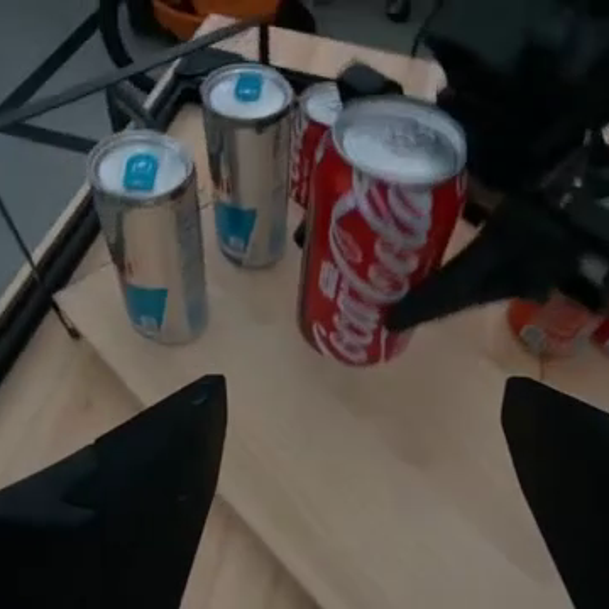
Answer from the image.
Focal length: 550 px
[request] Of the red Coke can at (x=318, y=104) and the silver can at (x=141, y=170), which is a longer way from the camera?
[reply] red Coke can
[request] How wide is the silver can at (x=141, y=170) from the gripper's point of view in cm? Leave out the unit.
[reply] 5.0
